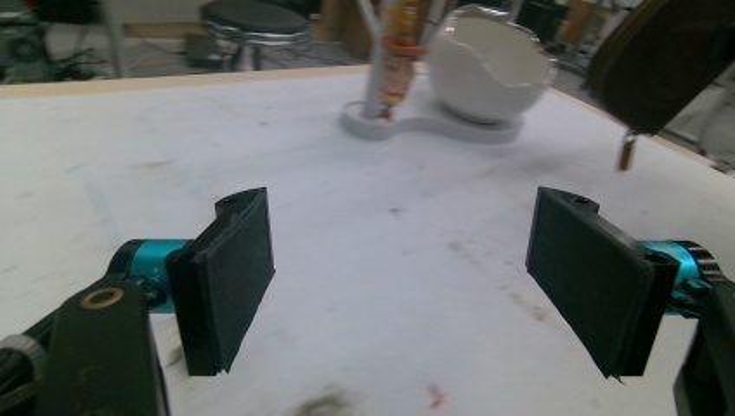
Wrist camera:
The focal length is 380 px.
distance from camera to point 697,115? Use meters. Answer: 2.540 m
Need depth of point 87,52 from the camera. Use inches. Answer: 67.6 in
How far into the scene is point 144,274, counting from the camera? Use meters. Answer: 0.074 m
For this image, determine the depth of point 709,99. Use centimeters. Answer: 246.0 cm
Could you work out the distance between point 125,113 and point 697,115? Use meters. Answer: 3.354 m
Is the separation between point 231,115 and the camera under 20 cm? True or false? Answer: False
